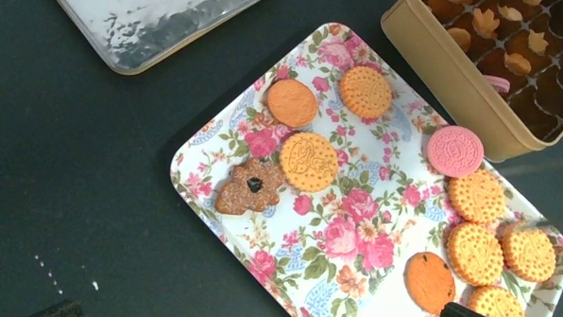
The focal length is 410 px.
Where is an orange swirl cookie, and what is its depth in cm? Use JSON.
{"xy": [309, 161], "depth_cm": 32.2}
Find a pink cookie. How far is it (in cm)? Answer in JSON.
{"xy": [453, 145], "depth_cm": 35.8}
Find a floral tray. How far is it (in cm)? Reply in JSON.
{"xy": [326, 247], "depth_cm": 30.6}
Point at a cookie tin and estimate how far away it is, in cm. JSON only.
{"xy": [520, 119], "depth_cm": 36.5}
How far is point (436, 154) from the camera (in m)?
0.353
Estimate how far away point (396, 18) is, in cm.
38.6
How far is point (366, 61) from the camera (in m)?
0.375
